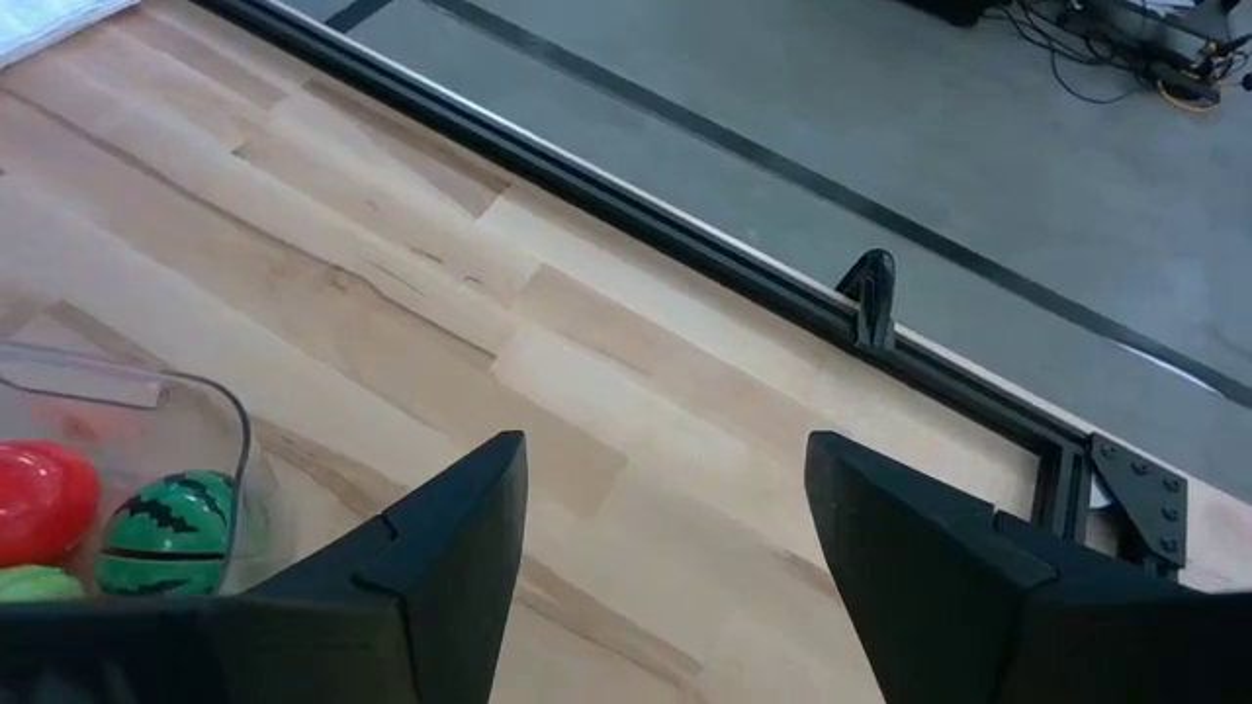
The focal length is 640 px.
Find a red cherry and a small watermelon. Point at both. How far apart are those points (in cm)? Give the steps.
Red cherry: pixel (49, 480), depth ≈ 27.2 cm
Small watermelon: pixel (167, 530), depth ≈ 24.9 cm
Offset across the image ≈ 6.9 cm
Depth offset = 27.2 - 24.9 = 2.3 cm
Distance = √(offset across the image² + depth offset²) = √(6.9² + 2.3²) = 7.3 cm
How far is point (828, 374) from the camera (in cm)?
40.8
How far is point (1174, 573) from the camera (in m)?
0.359
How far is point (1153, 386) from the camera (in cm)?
159.2
